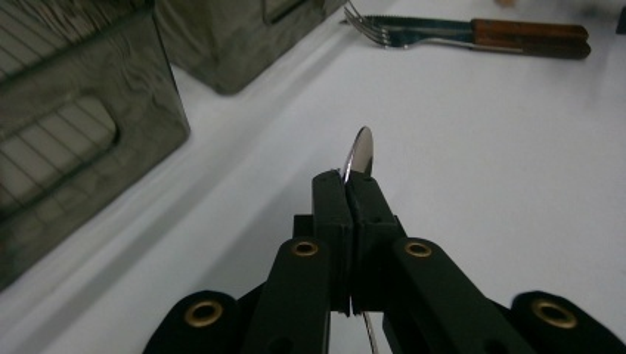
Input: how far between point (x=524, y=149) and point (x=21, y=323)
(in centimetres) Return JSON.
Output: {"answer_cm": 27.2}
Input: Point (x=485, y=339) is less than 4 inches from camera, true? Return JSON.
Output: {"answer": true}
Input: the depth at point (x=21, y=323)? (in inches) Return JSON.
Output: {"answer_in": 5.0}
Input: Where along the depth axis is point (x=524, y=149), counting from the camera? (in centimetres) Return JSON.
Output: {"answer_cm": 20.3}
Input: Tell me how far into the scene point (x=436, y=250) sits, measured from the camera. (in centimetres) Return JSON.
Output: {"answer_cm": 7.2}
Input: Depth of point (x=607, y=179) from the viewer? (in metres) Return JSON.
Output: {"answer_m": 0.198}
